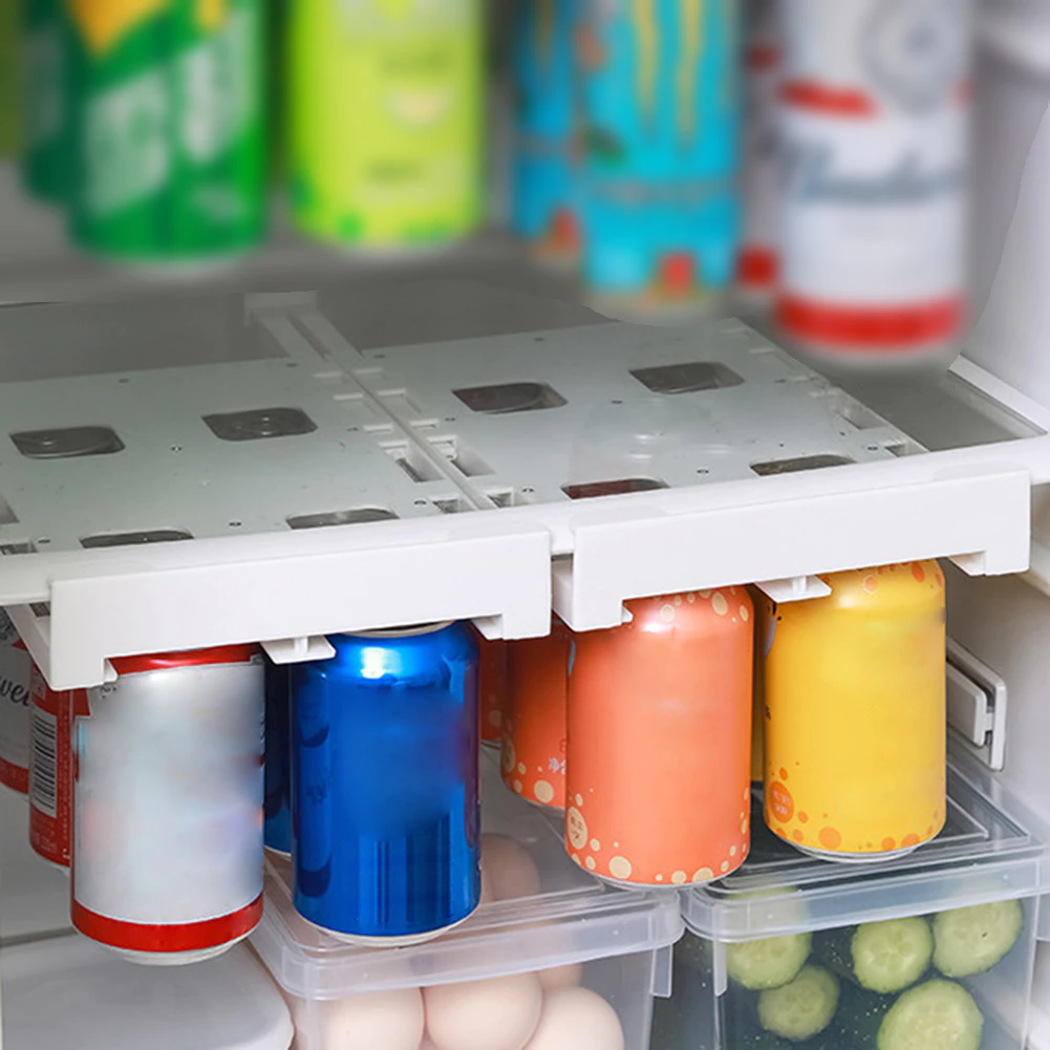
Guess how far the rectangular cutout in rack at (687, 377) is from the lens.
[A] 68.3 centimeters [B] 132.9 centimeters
B
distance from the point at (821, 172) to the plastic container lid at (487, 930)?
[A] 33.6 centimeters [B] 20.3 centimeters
A
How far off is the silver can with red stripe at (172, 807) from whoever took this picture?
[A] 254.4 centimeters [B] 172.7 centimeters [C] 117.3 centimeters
C
